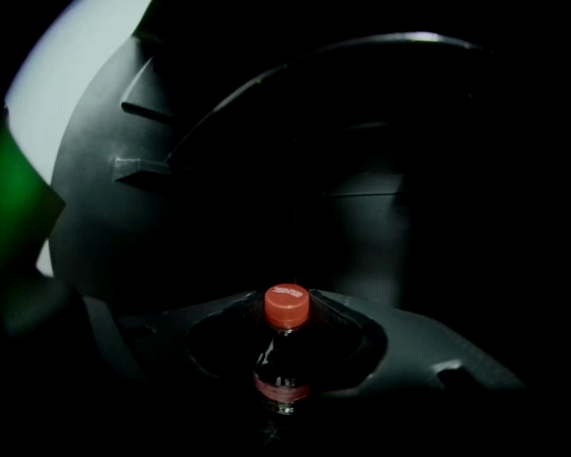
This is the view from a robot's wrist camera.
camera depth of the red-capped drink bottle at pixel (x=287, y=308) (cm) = 8
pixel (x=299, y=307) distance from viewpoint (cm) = 8
